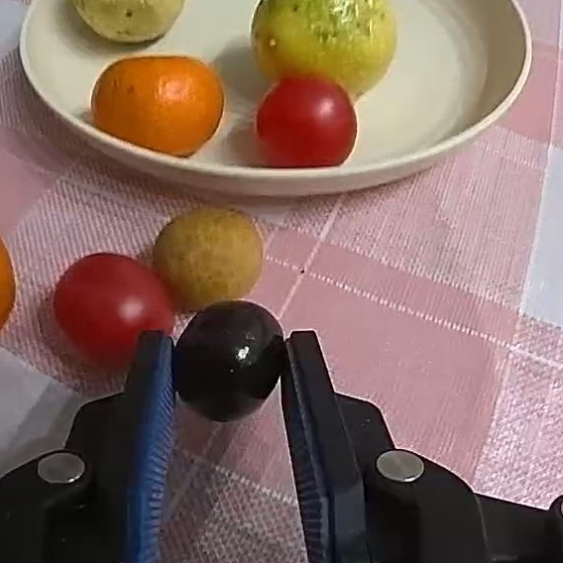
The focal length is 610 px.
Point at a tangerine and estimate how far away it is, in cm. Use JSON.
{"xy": [160, 105], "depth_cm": 18.4}
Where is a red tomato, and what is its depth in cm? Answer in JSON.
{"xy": [110, 308], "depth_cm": 14.6}
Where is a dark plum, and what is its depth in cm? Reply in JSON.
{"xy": [227, 348], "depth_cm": 11.8}
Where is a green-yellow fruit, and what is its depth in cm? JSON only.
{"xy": [323, 31], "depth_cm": 18.5}
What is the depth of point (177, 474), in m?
0.140
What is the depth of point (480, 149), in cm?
20.8
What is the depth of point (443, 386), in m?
0.151
